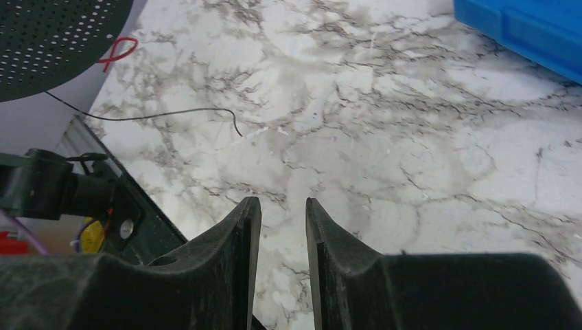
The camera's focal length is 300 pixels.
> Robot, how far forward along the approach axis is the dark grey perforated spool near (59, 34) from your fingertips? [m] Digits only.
0.093
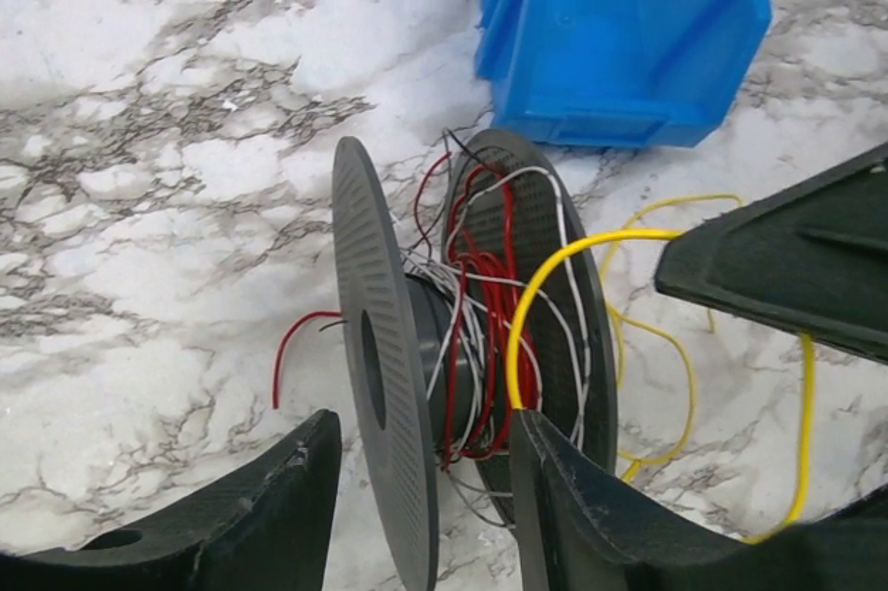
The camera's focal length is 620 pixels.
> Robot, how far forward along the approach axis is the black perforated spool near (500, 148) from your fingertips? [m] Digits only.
0.148
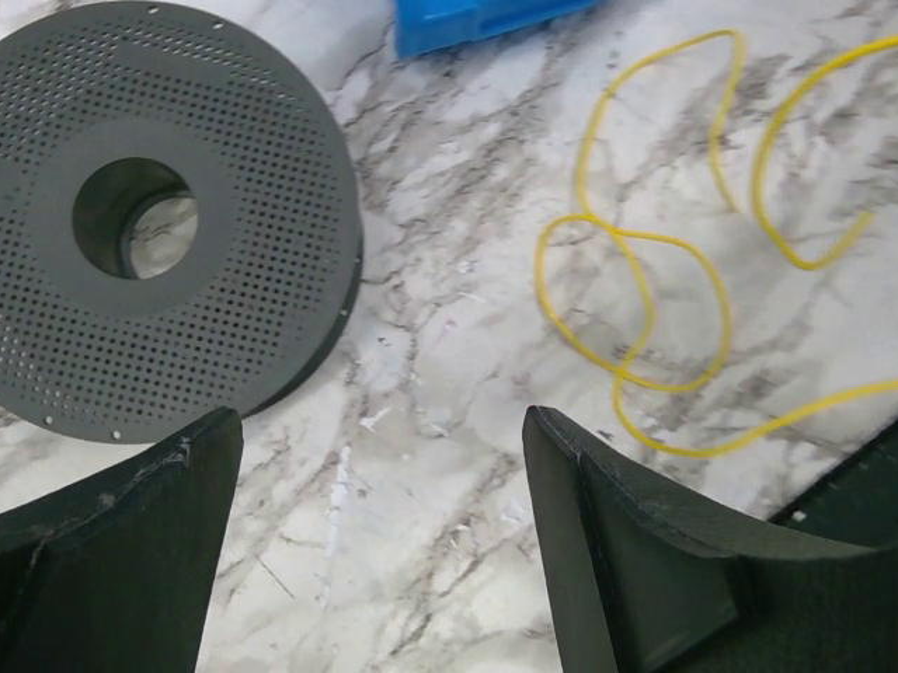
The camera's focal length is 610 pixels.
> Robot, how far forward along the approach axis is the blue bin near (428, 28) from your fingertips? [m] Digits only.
0.230
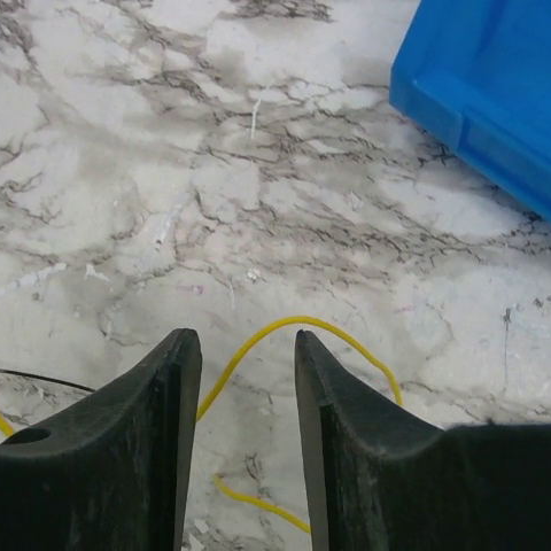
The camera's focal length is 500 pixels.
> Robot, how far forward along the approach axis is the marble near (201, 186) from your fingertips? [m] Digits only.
0.151
